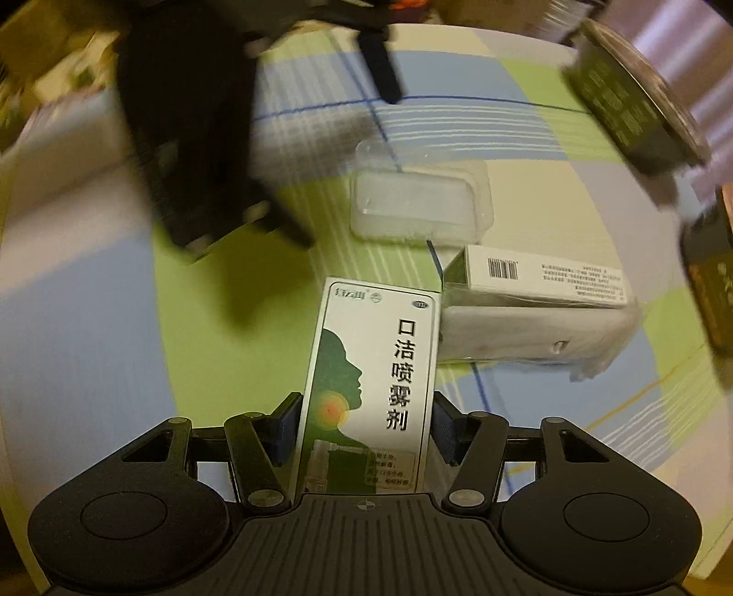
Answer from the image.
### Am I right that pixel 506,488 is closer to the camera than pixel 519,242, or not? (yes/no)
Yes.

### Pixel 506,488 from pixel 642,411, distance? Reply in plain English.
roughly 0.146 meters

### For this image, determine the depth of pixel 284,420. Reply in plain English.
It's about 0.105 meters away.

